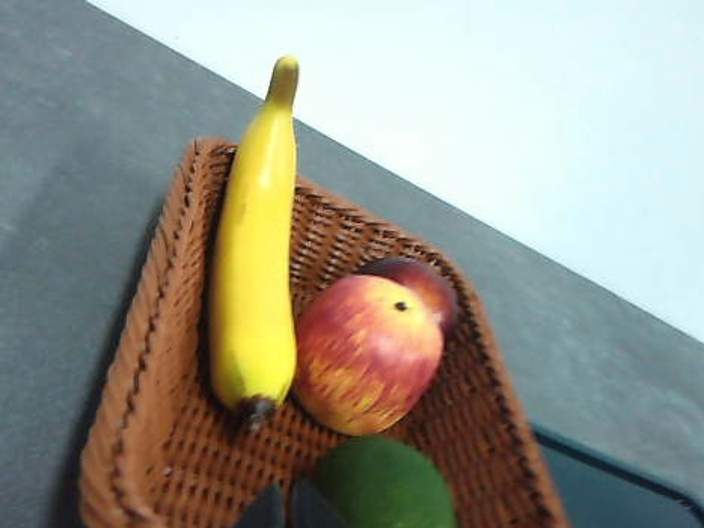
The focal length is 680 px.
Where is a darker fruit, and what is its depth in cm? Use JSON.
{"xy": [421, 278], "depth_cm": 36.4}
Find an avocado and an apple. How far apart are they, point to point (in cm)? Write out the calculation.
Avocado: at (397, 510), depth ~ 23.4 cm
Apple: at (367, 355), depth ~ 30.0 cm
Gap in the image plane ~ 5.2 cm
Depth gap = 30.0 - 23.4 = 6.6 cm
Straight-line distance = sqrt(gap in the image plane**2 + depth gap**2) = sqrt(5.2**2 + 6.6**2) = 8.4 cm
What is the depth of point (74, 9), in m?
0.607
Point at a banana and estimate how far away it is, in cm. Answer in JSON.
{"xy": [255, 264], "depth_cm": 32.2}
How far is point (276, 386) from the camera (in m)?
0.275
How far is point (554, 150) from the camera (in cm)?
71.8
